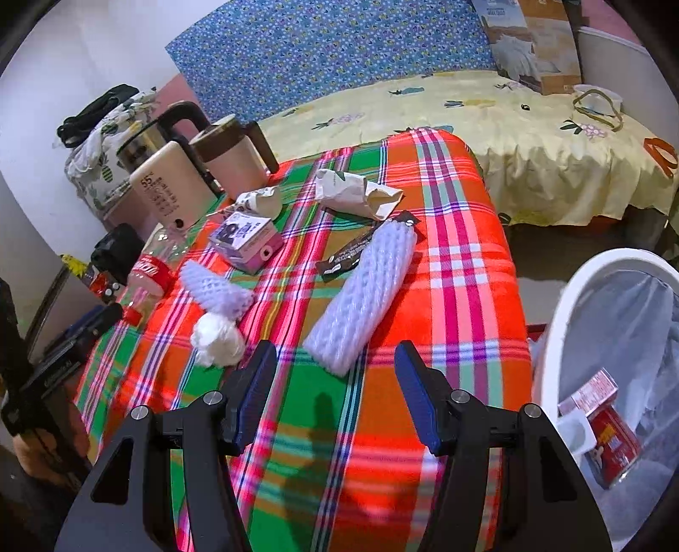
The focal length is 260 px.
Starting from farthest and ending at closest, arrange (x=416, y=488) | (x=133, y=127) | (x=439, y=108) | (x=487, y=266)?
(x=133, y=127), (x=439, y=108), (x=487, y=266), (x=416, y=488)

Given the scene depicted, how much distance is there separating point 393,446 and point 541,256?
31.90 inches

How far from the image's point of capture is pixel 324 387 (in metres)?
0.158

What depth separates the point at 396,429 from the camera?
0.126 metres

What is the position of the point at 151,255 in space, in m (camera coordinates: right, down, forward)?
(-0.243, -0.036, 0.292)

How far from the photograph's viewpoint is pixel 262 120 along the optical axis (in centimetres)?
122.6

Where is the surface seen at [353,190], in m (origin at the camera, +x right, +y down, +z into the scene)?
(0.020, -0.081, 0.222)

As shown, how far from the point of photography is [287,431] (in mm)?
146

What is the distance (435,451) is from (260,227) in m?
0.235

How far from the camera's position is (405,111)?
675 millimetres

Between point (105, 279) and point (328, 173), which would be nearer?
point (328, 173)

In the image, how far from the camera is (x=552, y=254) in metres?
0.597

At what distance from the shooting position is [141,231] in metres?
1.014

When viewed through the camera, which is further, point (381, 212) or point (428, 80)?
point (428, 80)

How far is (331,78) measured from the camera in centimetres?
104.3

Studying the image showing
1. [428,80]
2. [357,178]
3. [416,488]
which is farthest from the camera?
[428,80]

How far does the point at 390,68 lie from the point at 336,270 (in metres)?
1.331

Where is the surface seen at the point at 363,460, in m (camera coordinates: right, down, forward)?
(0.018, 0.099, 0.120)

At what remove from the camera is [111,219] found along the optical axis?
0.957 metres

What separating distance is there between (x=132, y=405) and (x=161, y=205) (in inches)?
13.78

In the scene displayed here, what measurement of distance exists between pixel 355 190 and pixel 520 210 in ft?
1.521

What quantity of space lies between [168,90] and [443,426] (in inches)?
71.08

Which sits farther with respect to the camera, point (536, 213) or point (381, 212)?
point (536, 213)
